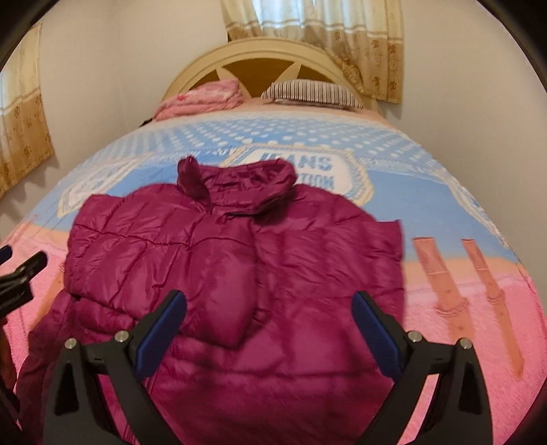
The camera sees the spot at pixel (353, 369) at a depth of 12.0 cm.
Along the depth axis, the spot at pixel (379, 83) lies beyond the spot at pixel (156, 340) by 102.7 cm.
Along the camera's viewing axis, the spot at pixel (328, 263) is 19.6 cm out.
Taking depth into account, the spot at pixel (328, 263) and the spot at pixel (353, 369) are 10.4 cm apart.
